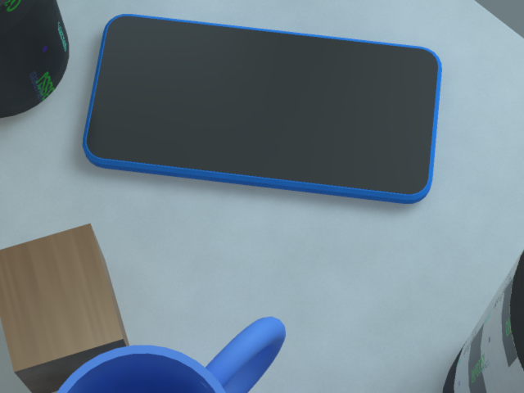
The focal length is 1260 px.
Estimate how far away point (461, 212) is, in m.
0.542
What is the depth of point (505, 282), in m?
0.391
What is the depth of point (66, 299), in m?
0.480
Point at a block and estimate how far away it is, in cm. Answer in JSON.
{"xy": [57, 307], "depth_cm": 47.8}
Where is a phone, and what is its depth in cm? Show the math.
Position in the image: (264, 108)
Edge pixels: (92, 89), (436, 127)
Apparent size = sqrt((436 - 92)**2 + (127 - 89)**2) = 346 px
Actual size ~ 15.1 cm
Distance = focal length * actual size / apparent size = 1260 * 15.1 / 346 = 55.0 cm
